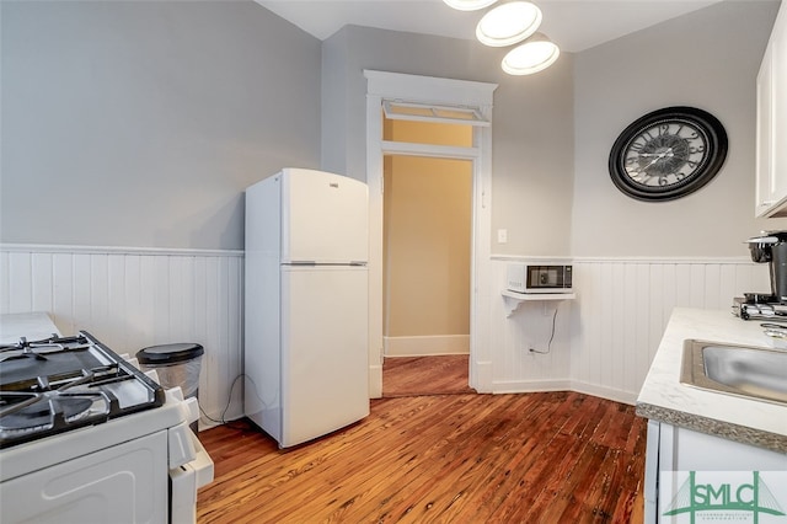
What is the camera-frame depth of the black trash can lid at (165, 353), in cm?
185.1
